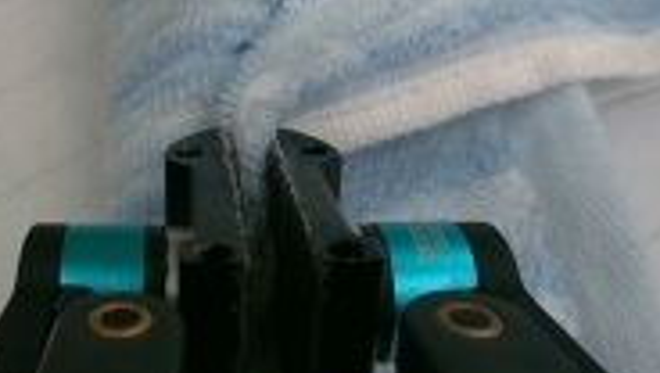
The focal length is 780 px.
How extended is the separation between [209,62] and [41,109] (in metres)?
0.039

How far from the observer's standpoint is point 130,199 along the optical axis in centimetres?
9.9

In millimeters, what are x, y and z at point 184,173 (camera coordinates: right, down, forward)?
(-17, -1, 91)

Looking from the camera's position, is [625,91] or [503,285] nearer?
[503,285]

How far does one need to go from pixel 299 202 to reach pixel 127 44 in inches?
2.19

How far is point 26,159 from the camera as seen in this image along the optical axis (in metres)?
0.121

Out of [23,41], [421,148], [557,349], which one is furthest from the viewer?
[23,41]

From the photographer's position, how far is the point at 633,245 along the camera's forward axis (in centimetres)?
10.3

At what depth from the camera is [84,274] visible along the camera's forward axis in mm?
78

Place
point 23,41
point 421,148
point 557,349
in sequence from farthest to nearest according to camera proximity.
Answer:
point 23,41
point 421,148
point 557,349

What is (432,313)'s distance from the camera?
0.239ft

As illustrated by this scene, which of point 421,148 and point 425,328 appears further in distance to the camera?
point 421,148

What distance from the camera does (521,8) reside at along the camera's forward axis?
4.54 inches

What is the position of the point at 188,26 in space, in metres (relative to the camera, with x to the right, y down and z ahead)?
(-0.020, -0.023, 0.110)

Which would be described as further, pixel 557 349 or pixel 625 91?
pixel 625 91

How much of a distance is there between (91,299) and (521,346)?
0.037 metres

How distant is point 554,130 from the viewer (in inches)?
4.25

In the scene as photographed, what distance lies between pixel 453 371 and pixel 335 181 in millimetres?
32

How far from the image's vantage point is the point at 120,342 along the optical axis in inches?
2.50

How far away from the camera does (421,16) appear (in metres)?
0.120

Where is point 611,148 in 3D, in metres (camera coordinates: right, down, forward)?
(0.036, -0.005, 0.114)

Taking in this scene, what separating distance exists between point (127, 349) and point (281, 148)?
0.038 metres
